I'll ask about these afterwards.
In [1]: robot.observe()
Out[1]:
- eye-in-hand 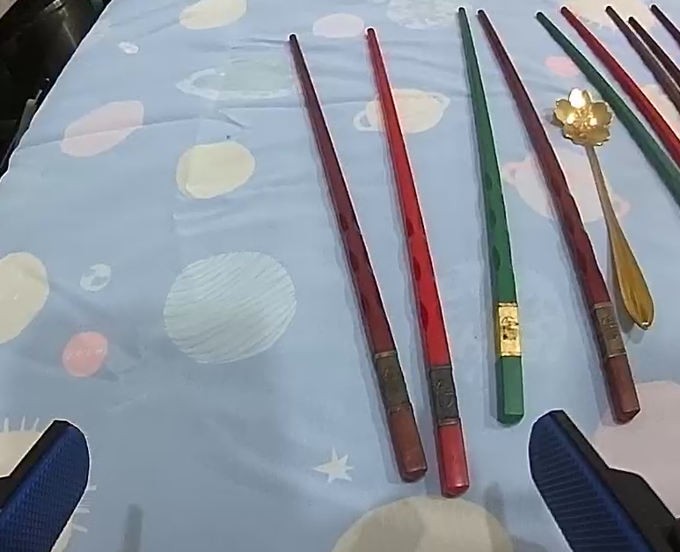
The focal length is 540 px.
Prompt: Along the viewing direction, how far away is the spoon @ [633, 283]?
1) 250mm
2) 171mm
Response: 2

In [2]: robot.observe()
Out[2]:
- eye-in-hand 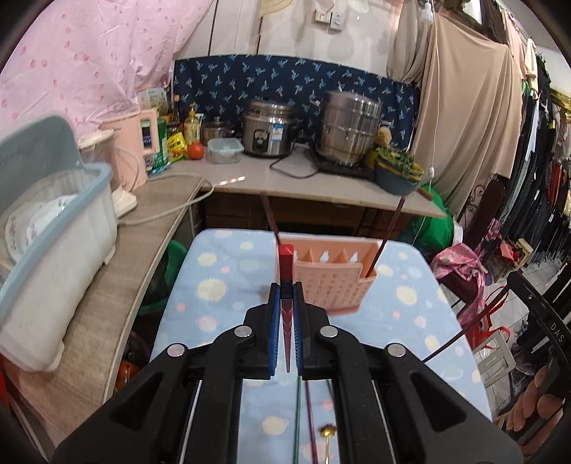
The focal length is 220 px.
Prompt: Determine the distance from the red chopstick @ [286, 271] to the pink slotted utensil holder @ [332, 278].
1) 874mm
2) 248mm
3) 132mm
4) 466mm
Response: 2

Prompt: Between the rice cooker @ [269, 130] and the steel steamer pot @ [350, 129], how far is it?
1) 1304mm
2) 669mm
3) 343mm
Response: 3

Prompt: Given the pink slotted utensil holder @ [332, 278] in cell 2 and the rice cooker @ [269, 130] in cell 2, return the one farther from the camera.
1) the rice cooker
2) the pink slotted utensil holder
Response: 1

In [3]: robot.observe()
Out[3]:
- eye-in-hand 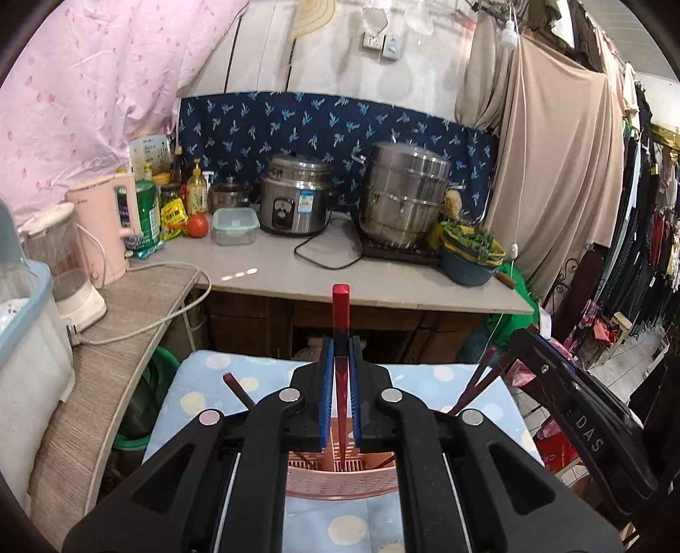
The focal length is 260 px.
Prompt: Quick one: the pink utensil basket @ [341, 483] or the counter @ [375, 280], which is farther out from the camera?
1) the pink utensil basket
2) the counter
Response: 2

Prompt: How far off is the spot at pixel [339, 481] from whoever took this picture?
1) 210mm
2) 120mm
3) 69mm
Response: 1

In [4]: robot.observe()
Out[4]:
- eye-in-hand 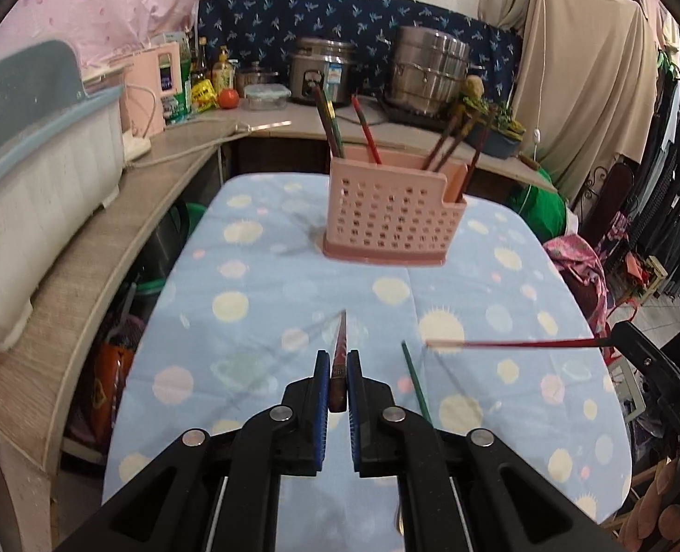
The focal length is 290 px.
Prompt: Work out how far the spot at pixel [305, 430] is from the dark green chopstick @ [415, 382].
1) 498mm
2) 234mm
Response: 2

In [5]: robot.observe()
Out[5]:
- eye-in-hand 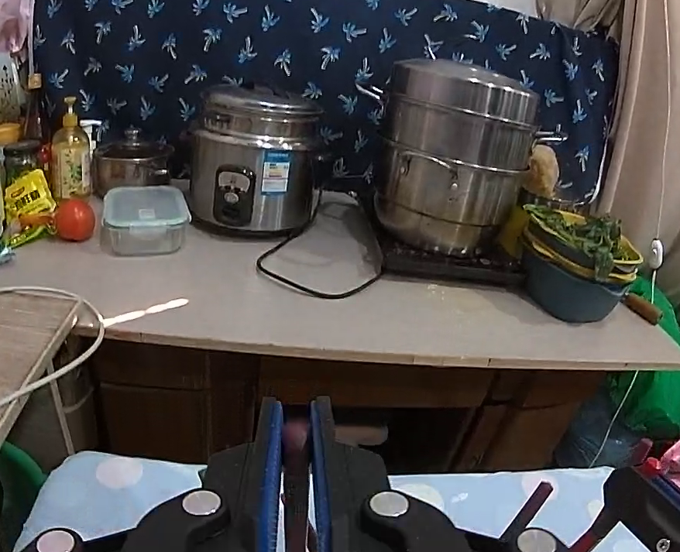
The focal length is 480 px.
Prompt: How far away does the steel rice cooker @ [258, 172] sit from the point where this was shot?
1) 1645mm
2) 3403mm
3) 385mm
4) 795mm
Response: 4

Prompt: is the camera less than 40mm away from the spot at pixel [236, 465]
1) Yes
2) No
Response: 2

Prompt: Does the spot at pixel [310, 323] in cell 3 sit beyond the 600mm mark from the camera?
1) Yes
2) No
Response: 1

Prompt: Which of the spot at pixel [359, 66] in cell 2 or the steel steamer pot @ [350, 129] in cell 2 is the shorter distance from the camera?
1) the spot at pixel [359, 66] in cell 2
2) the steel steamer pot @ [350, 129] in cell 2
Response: 2

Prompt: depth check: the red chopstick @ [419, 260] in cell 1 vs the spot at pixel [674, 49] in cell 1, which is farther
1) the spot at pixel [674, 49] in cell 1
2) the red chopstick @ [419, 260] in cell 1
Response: 1

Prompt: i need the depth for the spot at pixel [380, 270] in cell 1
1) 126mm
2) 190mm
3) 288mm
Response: 2

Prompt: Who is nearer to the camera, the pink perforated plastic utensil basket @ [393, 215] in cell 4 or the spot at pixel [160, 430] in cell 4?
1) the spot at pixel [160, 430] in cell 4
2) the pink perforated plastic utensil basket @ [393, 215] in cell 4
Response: 1

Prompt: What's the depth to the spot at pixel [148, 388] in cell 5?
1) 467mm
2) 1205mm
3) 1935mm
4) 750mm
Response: 4

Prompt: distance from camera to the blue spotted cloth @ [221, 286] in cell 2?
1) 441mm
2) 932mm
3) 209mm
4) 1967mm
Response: 1

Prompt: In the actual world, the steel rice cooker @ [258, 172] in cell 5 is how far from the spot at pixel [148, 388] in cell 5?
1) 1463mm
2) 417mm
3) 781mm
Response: 2

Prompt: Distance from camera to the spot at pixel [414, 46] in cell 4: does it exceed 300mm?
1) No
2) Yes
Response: 2

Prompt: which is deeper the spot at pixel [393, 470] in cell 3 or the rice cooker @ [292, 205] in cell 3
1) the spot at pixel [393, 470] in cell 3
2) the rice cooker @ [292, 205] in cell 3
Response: 2

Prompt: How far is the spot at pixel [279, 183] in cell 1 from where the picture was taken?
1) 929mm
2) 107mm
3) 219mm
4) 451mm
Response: 3

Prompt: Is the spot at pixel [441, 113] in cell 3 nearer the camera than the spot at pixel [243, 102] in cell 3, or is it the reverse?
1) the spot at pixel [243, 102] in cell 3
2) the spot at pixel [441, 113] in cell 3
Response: 1

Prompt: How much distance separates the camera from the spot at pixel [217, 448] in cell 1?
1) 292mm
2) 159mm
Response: 2

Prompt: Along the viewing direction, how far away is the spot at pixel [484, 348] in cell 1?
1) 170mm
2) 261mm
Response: 1

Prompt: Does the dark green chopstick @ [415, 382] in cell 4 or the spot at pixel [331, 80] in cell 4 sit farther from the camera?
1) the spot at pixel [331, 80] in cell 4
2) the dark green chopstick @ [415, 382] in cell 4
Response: 1

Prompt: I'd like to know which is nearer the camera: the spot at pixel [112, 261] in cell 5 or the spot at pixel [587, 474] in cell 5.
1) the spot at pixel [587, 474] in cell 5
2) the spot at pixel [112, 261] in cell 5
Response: 1

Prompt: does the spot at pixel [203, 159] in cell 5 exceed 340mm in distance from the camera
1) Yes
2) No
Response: 1

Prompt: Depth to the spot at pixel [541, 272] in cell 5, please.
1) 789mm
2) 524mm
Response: 1

